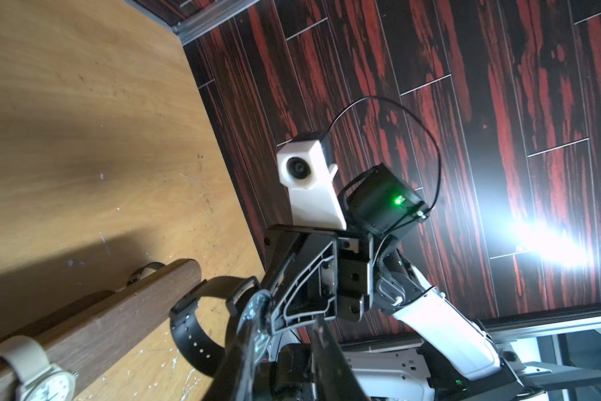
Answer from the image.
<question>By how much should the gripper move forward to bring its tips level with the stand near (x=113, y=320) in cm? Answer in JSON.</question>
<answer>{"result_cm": 7.2}</answer>
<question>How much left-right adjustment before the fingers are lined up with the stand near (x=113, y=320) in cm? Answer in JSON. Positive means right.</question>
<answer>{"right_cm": -14.5}</answer>
